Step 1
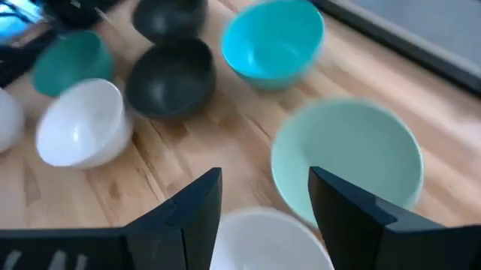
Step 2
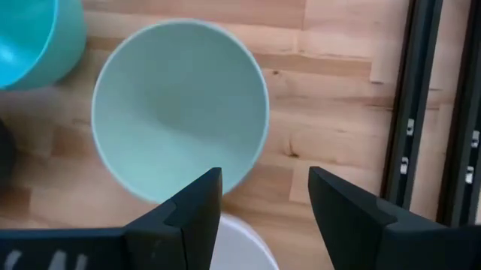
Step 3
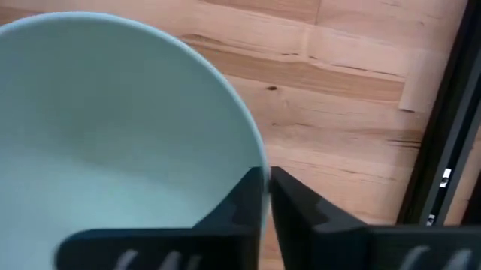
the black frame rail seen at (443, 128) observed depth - 6.9 inches
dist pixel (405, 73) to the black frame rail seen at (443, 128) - 1.9 inches
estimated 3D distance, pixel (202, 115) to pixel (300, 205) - 2.5 inches
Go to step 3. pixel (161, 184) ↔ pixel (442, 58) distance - 8.3 inches
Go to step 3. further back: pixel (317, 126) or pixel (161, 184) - Pixel (317, 126)
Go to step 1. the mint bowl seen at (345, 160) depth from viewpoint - 12.7 inches
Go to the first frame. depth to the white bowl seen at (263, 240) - 11.2 inches
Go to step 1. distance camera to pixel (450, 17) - 15.3 inches
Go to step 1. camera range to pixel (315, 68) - 15.9 inches
